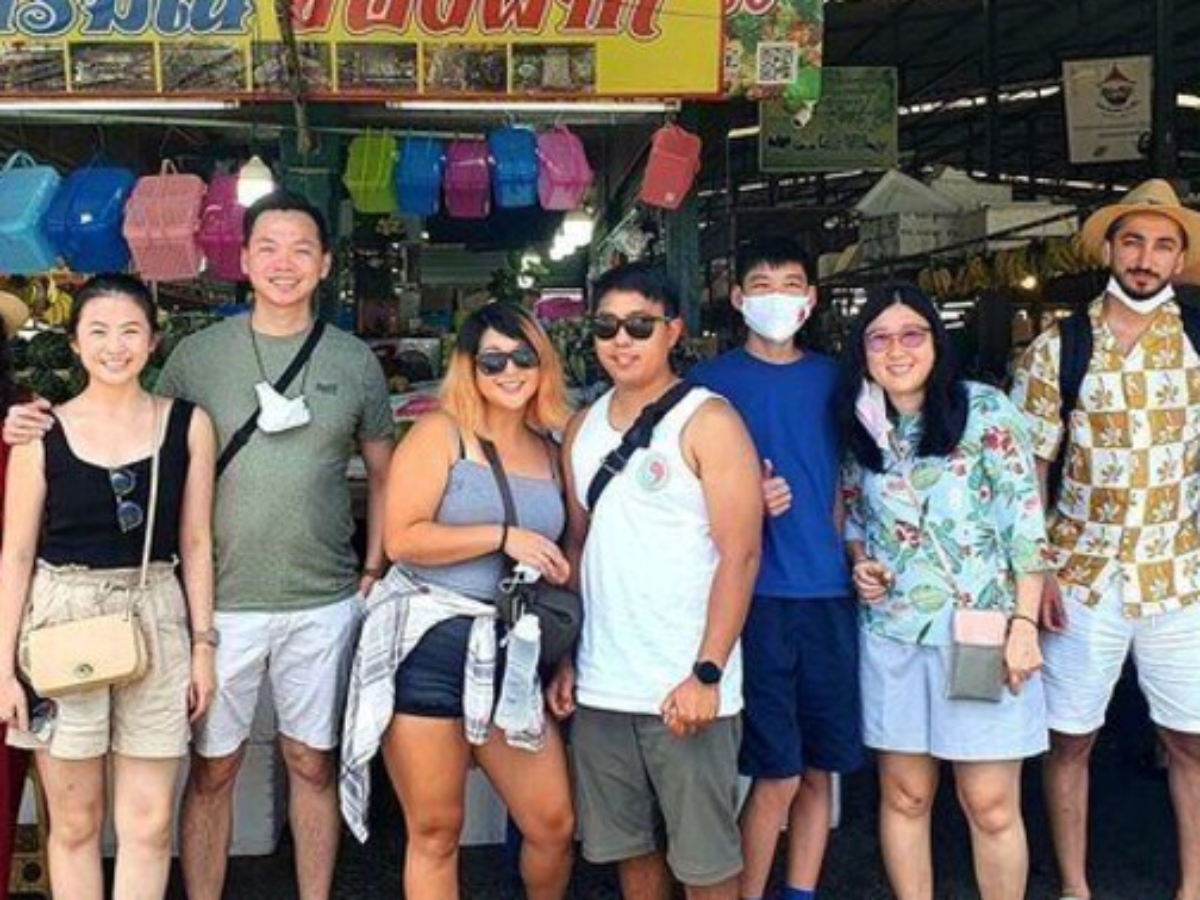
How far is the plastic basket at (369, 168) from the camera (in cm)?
543.0
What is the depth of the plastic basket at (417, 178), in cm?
543.8
